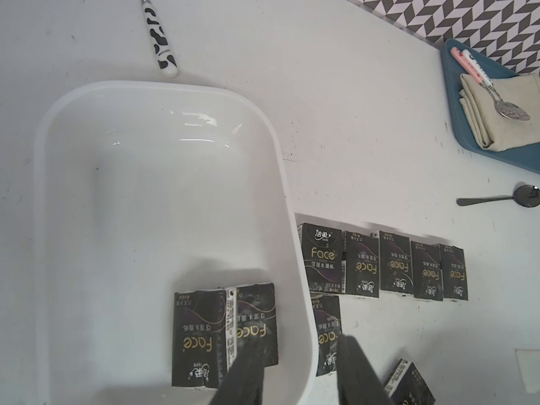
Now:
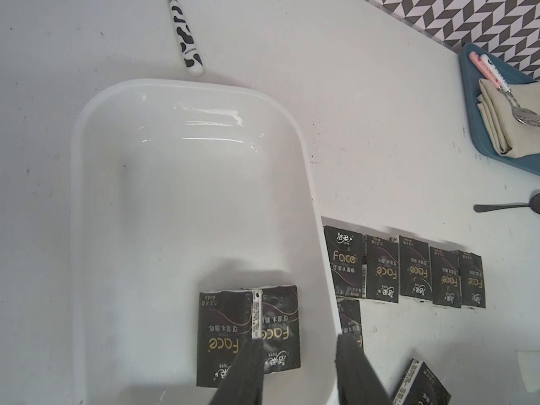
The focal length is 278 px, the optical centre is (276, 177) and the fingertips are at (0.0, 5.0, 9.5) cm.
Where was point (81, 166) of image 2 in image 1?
[44, 169]
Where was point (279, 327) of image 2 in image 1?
[256, 324]
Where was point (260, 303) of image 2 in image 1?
[234, 302]
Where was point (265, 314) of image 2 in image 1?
[241, 312]
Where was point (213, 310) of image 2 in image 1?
[187, 310]
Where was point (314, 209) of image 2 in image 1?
[288, 208]
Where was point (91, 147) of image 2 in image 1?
[57, 150]
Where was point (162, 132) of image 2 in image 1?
[135, 134]
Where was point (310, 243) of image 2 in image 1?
[285, 241]
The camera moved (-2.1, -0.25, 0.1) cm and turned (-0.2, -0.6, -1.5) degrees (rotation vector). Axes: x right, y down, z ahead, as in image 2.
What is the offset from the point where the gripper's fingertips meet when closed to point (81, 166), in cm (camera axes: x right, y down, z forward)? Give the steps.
Match in image 1: (44, 169)
Lens distortion: small
Without the rotation = (44, 169) rotated by (0.2, 0.6, 1.5) degrees = (49, 162)
Shift in x = 49 - 81 = -32 px
Pixels from centre = 49 - 276 = -227 px
Depth = (focal length · move right - pixels from centre · move ahead) / shift = (278 · (-2.1) - (-227) · 0.1) / (-32) = (-583.8 - (-22.7)) / (-32) = -561.1 / (-32) = 17.5 cm
Right of the camera = (x - centre x) · depth / focal length = (81 - 276) · 17.5 / 278 = -12.3 cm
Down from the camera = (y - centre y) · depth / focal length = (166 - 177) · 17.5 / 278 = -0.7 cm
From the fingertips = (right, down, depth) - fingertips = (-12.3, -0.7, 17.5) - (0.0, 5.0, 9.5) = (-12.3, -5.7, 8.0) cm
Would closing now pinch that exact spot? no
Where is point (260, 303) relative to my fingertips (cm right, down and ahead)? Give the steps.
Match in image 1: (234, 302)
Lens distortion: small
Without the rotation = (234, 302) rotated by (0.2, 0.6, 1.5) degrees = (234, 300)
Shift in x = 234 - 260 = -26 px
Pixels from centre = 234 - 276 = -42 px
Depth = (focal length · move right - pixels from centre · move ahead) / shift = (278 · (-2.1) - (-42) · 0.1) / (-26) = (-583.8 - (-4.2)) / (-26) = -579.6 / (-26) = 22.3 cm
Right of the camera ≈ -1.4 cm
Down from the camera ≈ 9.5 cm
From the fingertips = (right, down, depth) - fingertips = (-1.4, 9.5, 22.3) - (0.0, 5.0, 9.5) = (-1.4, 4.5, 12.8) cm
Would closing now pinch that exact spot? no
